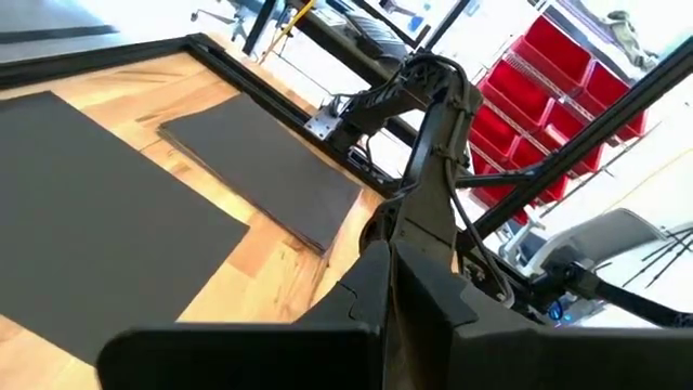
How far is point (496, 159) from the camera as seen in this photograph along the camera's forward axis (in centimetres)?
235.7

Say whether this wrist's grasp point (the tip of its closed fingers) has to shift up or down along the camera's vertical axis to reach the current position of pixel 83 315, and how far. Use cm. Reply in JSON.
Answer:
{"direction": "down", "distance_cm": 8.1}

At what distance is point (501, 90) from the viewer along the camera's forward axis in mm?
2282

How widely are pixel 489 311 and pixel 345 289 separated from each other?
0.090 feet

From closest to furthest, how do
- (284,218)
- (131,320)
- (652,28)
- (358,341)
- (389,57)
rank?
(358,341) < (131,320) < (284,218) < (389,57) < (652,28)

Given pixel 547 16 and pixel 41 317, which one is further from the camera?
pixel 547 16

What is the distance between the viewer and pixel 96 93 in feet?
1.570

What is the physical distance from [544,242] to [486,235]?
1.483 meters

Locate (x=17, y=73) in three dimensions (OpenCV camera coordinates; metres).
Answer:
(-0.395, -0.149, 0.413)

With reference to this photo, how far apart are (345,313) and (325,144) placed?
673 millimetres

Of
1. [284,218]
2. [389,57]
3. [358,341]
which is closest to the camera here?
[358,341]

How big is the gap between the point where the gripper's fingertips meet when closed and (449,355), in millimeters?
55

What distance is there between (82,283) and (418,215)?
0.306 metres

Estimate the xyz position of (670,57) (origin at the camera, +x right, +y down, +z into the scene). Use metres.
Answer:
(0.511, -0.224, 0.553)

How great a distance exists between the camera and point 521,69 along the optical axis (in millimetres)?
2219

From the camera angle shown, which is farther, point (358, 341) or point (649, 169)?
point (649, 169)

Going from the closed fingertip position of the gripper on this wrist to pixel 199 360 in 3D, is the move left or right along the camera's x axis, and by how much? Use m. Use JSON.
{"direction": "left", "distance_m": 0.025}

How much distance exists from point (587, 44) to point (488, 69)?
0.575 meters

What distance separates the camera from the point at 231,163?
54.0cm

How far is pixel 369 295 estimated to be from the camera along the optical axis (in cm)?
6.9

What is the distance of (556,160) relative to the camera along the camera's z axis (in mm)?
646

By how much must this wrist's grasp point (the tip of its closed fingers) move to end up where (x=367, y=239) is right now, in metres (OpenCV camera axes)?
(0.004, 0.015, 0.182)

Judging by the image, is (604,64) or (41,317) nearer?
(41,317)

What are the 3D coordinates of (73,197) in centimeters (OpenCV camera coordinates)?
(-28.8, -0.1, 36.1)

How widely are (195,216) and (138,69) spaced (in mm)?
305

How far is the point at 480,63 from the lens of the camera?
2.564 metres

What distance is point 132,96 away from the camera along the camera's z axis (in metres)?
0.515
